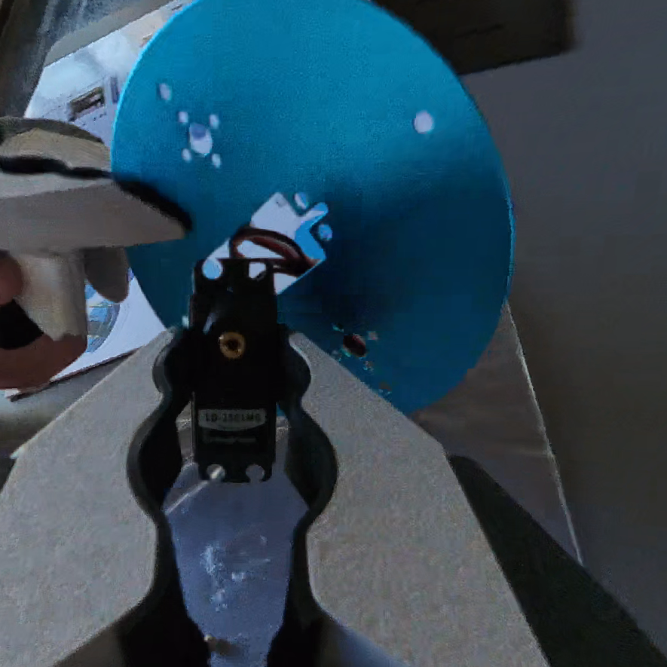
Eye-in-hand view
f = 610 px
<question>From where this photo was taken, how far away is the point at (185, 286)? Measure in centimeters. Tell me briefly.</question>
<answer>The distance from the camera to the point at (185, 286) is 18.7 cm.</answer>
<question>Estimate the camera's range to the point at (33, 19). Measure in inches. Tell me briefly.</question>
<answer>The point at (33, 19) has a depth from the camera of 116.4 in.</answer>
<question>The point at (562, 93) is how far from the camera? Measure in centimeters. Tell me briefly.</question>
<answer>Relative to the camera, the point at (562, 93) sits at a depth of 36.1 cm.</answer>
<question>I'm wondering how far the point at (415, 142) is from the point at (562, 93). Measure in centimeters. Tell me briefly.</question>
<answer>The Euclidean distance from the point at (562, 93) to the point at (415, 142) measures 25.2 cm.</answer>
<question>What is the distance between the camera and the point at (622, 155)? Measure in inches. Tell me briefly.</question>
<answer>The distance from the camera to the point at (622, 155) is 12.7 in.</answer>
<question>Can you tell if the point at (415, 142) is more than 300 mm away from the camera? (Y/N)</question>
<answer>N</answer>
